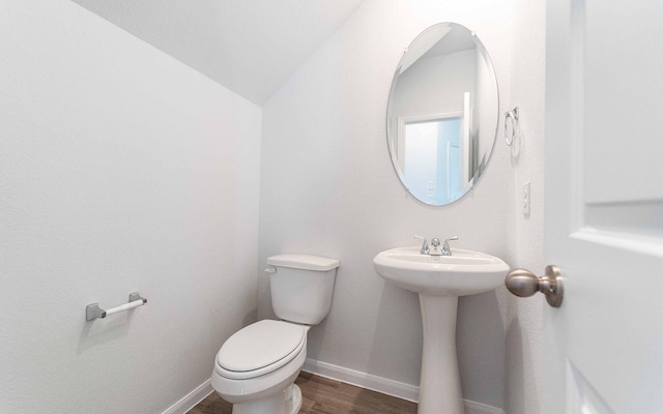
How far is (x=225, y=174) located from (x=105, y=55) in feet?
2.40

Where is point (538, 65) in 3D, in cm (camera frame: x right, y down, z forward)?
(71, -49, 89)

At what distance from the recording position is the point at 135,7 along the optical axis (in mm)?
1023

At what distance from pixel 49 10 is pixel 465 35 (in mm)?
1728

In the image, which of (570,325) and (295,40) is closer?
(570,325)

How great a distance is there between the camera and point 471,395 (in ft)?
4.26

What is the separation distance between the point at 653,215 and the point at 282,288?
152 cm

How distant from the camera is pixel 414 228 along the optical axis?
1431 millimetres

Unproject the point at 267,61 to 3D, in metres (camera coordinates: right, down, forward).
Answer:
(-0.39, -0.89, 1.59)

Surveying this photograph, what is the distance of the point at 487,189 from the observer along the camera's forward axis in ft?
4.27

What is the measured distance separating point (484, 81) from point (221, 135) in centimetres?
147

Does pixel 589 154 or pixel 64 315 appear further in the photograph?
pixel 64 315

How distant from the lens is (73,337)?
3.06 ft

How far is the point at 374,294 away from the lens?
1519 millimetres

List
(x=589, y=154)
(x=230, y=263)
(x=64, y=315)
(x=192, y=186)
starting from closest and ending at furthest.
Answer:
(x=589, y=154) → (x=64, y=315) → (x=192, y=186) → (x=230, y=263)

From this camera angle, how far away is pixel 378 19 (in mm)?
1530

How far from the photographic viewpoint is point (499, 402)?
1259 mm

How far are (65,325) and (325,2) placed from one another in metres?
1.89

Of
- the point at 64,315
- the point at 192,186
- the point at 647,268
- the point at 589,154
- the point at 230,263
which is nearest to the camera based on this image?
the point at 647,268

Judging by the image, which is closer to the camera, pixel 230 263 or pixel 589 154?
pixel 589 154

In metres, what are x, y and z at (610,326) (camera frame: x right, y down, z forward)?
(0.31, 0.13, 0.29)

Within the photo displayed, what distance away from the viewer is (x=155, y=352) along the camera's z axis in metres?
1.20

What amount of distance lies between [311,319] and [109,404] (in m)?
0.92
